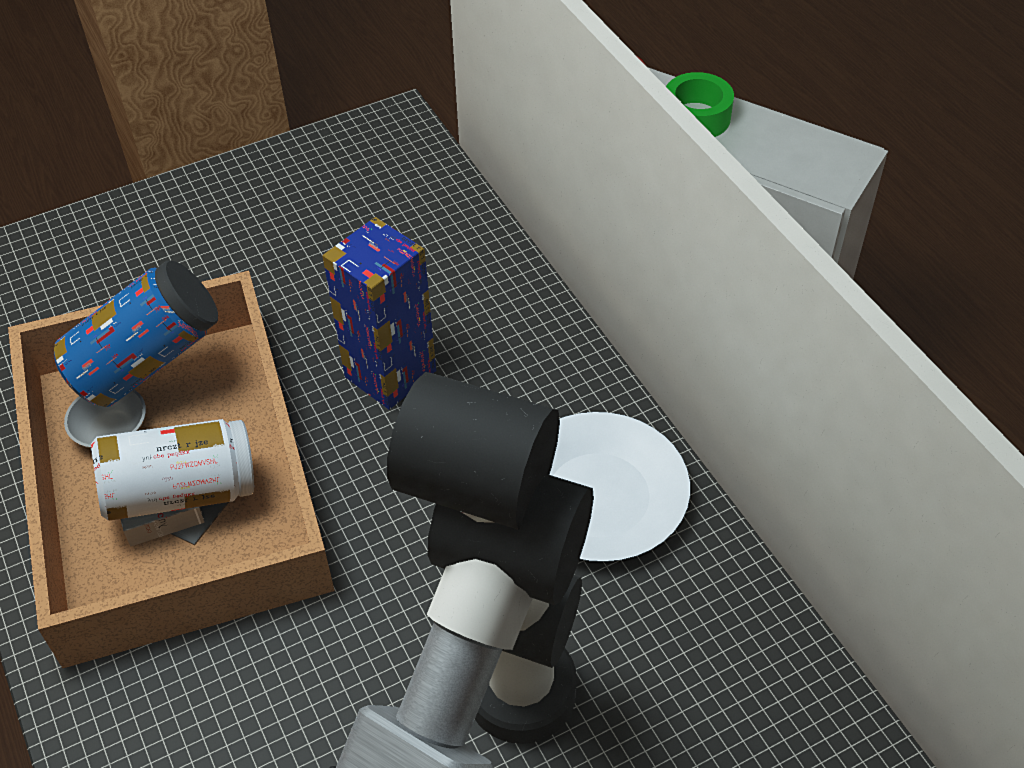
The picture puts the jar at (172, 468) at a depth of 4.0 feet.
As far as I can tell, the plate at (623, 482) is 4.3 feet from the camera.
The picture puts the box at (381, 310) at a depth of 4.2 feet.
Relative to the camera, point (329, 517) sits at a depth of 4.2 feet.
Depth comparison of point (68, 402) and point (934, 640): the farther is point (68, 402).
